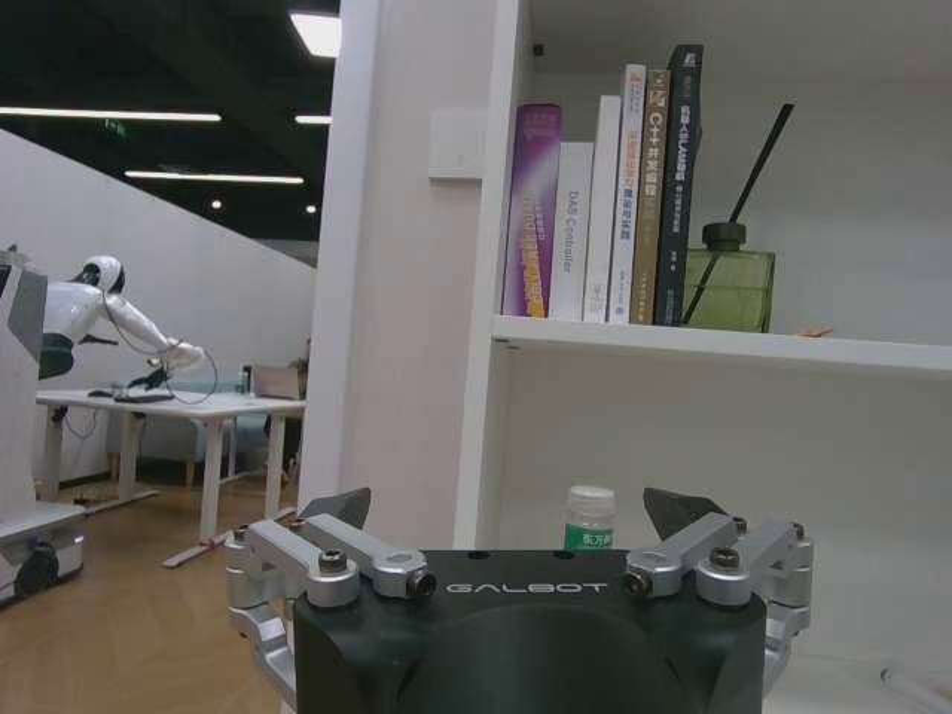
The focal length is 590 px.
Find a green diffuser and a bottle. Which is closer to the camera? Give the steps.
Green diffuser: pixel (729, 281), depth ≈ 56.7 cm
Bottle: pixel (589, 521), depth ≈ 48.8 cm
Compare the depths: 48.8 < 56.7
Closer: bottle
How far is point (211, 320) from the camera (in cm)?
479.5
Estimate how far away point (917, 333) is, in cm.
65.8
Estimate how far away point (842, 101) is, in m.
0.671
